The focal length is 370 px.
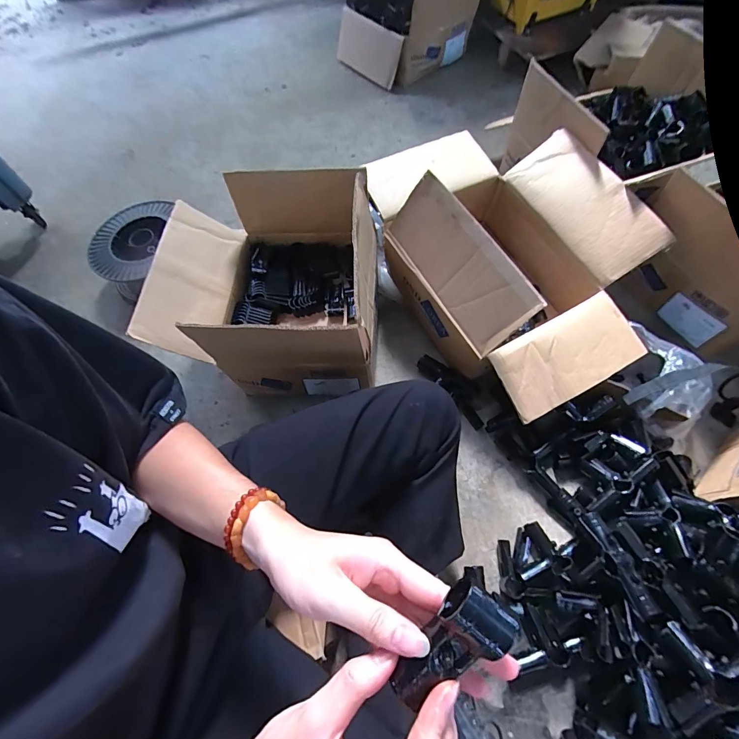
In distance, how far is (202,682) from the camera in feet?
1.13

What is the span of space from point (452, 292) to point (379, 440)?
0.31 metres

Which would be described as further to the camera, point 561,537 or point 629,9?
point 629,9

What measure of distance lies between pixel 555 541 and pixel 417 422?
34.0 cm

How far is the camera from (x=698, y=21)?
1.13 metres

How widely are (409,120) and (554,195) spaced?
63.4 centimetres

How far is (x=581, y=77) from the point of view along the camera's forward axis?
3.862 ft

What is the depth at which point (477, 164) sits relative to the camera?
776 mm

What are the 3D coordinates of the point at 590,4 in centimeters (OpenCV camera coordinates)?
(80.1, -132.1, 133.5)

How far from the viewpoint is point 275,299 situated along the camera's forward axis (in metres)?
0.74

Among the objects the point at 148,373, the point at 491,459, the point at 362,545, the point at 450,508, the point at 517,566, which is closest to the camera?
the point at 362,545

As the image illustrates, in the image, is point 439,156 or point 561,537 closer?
point 561,537

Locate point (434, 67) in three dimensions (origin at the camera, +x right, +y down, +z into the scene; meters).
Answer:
(0.228, -1.061, 1.298)

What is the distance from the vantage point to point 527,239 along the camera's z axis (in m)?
0.77

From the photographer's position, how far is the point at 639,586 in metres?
0.49

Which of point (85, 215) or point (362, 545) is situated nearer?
point (362, 545)

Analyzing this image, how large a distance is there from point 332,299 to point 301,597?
0.59m

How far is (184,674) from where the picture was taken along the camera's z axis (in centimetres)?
33.2

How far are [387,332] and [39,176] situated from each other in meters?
1.39

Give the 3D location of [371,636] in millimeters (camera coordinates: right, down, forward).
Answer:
(1, 158, 217)

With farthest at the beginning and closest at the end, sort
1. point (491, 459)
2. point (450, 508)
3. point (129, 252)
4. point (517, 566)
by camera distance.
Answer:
point (129, 252) → point (491, 459) → point (517, 566) → point (450, 508)

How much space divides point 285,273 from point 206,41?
176.6 centimetres

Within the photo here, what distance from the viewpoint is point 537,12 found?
4.044 ft
